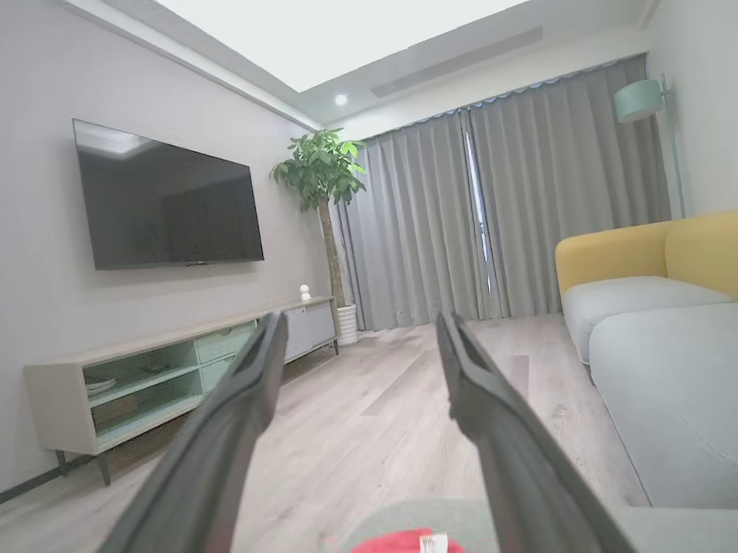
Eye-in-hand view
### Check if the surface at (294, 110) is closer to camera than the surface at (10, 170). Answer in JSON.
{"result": false}

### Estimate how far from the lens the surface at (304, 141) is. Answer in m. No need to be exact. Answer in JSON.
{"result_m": 3.3}

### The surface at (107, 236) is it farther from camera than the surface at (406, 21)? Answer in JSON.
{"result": false}

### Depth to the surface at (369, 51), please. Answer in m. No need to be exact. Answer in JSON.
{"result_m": 3.0}

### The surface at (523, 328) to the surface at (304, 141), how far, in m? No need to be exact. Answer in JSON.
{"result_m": 2.4}

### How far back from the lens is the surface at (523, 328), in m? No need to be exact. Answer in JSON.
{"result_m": 3.0}

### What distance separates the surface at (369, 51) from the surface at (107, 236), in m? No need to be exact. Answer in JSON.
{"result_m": 2.3}

